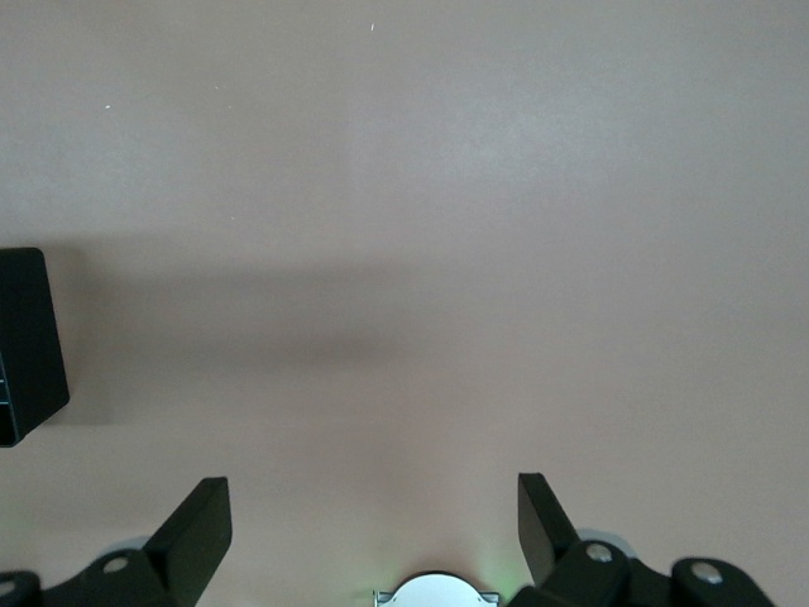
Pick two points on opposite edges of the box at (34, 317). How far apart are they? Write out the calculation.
True size ≈ 23.0 cm
Edge pixels: (34, 248), (34, 428)
Size in the image = 428 - 248 = 180 px
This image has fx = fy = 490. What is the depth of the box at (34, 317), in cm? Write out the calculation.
Distance = focal length × true size / size in the image = 490 × 23.0 / 180 = 62.6 cm
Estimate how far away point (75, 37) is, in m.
0.58
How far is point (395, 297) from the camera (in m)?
0.64
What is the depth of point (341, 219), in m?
0.62
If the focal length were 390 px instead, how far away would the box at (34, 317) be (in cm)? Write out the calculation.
Distance = focal length × true size / size in the image = 390 × 23.0 / 180 = 49.8 cm
